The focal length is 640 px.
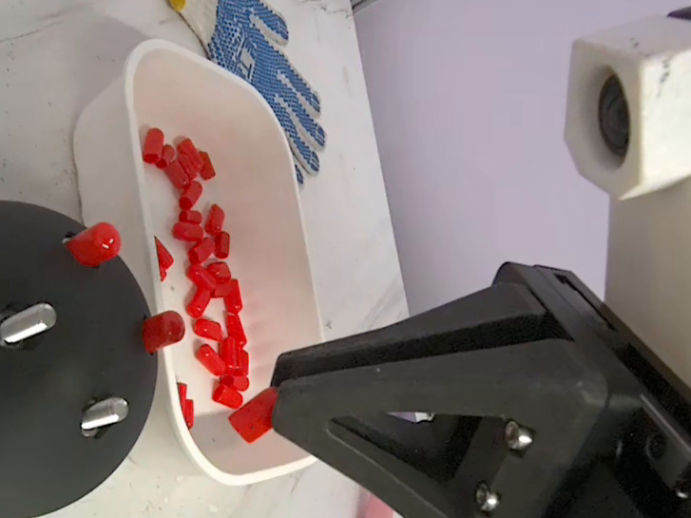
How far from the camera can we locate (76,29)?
1.354ft

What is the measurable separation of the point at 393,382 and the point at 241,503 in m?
0.296

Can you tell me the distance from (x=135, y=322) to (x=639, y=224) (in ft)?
0.537

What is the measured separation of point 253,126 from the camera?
0.474 metres

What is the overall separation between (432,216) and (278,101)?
0.299m

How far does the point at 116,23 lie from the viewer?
45.1 cm

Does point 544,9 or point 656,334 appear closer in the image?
point 656,334

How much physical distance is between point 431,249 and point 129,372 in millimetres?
649

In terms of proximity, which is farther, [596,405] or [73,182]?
[73,182]

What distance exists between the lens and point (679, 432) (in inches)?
6.66

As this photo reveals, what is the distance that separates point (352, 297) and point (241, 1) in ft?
0.906

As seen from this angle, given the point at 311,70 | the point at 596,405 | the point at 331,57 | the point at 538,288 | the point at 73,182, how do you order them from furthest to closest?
the point at 331,57
the point at 311,70
the point at 73,182
the point at 538,288
the point at 596,405

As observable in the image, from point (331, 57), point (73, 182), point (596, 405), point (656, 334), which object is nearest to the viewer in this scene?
point (596, 405)

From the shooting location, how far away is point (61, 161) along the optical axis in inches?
14.55

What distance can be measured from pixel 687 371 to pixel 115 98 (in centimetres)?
29.1

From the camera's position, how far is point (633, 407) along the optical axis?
0.171 metres

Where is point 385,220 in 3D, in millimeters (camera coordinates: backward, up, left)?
(-785, 37, -40)

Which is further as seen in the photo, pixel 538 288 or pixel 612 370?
pixel 538 288

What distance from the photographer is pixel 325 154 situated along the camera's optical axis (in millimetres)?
689

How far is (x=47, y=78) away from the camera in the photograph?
0.380m

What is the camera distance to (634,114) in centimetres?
15.5

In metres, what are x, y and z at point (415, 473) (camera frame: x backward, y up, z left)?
(-0.190, -0.060, -0.020)

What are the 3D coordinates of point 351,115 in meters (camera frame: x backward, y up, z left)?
(-0.770, 0.148, 0.001)
